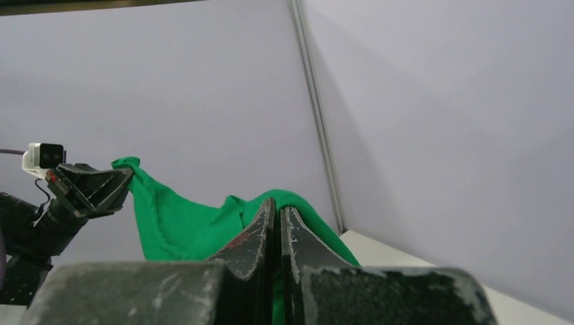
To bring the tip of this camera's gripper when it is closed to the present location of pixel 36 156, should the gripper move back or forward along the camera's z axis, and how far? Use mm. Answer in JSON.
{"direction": "forward", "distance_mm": 303}

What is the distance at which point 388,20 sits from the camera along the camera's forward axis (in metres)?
0.759

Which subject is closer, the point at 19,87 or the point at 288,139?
the point at 19,87

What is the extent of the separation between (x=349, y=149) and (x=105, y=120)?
769 mm

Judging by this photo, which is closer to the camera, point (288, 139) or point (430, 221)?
point (430, 221)

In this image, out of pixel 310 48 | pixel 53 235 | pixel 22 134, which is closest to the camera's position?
pixel 53 235

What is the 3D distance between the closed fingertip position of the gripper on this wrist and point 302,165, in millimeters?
973

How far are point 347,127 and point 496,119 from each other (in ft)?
1.526

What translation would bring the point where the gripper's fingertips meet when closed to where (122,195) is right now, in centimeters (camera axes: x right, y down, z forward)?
(-25.7, 2.8, 31.2)

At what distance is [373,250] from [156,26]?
3.268 feet

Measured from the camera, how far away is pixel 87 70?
28.10 inches

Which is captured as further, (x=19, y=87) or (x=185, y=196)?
(x=185, y=196)

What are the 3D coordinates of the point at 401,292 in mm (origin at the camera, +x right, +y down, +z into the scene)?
(13, 14, 32)

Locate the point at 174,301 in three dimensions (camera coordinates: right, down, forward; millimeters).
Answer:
(-12, 15, 31)

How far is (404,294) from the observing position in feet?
0.105

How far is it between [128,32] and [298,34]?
1.747 ft

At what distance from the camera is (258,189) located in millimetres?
1030

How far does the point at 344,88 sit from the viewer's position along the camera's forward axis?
976mm

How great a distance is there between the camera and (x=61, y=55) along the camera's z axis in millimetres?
682

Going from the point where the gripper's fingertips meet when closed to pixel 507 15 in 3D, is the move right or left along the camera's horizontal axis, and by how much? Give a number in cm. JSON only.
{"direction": "right", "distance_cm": 42.8}

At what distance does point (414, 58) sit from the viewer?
74.0 centimetres

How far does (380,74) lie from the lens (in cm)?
84.0

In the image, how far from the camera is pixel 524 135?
1.986 ft

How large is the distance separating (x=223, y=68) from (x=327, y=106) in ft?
1.304

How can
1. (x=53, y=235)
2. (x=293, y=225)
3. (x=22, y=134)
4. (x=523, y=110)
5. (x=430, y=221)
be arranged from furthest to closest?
(x=430, y=221) → (x=22, y=134) → (x=523, y=110) → (x=53, y=235) → (x=293, y=225)

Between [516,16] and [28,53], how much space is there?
40.21 inches

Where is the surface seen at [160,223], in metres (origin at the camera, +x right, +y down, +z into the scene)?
(-0.159, 0.074, 0.366)
